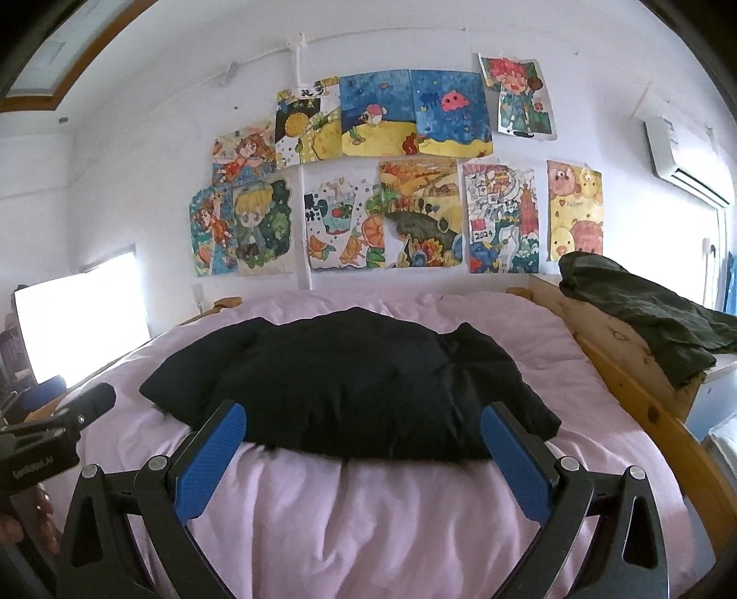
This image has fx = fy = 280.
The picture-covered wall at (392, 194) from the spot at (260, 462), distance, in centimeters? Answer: Around 82.9cm
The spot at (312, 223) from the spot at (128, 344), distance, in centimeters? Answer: Around 129.9cm
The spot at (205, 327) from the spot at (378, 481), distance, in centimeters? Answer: Around 55.4cm
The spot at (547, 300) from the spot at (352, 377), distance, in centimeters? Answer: Around 66.3cm
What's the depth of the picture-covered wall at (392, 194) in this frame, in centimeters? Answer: Around 84.0cm
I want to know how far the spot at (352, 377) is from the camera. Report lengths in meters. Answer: Around 0.281m
